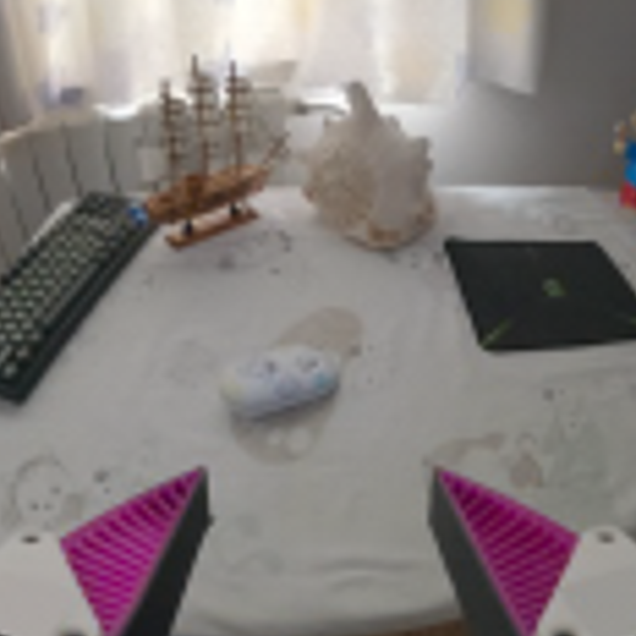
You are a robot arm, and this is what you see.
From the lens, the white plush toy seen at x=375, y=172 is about 566 millimeters away.
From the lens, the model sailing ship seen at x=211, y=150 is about 561 millimeters away.
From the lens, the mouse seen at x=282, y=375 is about 407 millimeters away.
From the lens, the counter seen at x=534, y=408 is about 402 millimeters away.
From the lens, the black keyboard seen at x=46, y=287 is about 475 millimeters away.
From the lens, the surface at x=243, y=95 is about 538 millimeters away.
